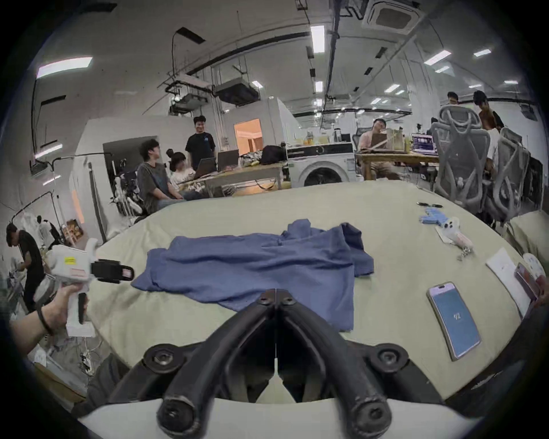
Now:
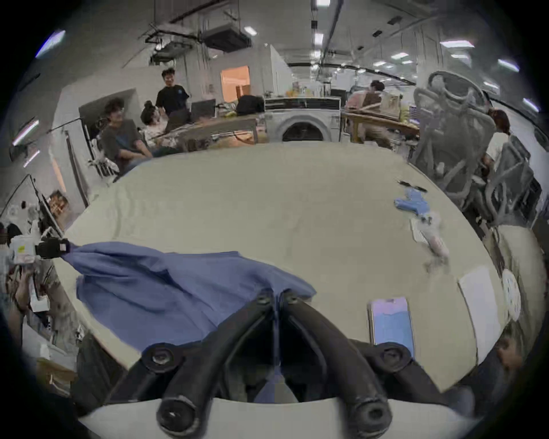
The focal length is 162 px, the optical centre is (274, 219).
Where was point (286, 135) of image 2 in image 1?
[307, 181]
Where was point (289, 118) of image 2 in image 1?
[310, 165]
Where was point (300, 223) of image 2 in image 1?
hidden
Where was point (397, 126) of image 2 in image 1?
[405, 158]
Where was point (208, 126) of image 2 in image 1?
[235, 174]
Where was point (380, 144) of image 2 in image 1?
[391, 178]
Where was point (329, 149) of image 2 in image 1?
[351, 186]
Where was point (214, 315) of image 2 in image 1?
hidden
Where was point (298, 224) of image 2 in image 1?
hidden
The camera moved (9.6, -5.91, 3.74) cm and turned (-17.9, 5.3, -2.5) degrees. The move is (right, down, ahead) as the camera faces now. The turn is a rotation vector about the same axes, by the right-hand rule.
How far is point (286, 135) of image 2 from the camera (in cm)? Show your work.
Match in image 1: (307, 181)
Lens distortion: too large to triangulate
Depth by eye ≈ 123.0 cm
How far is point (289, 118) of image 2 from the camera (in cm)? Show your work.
Match in image 1: (310, 165)
Lens distortion: too large to triangulate
Depth by eye ≈ 111.1 cm
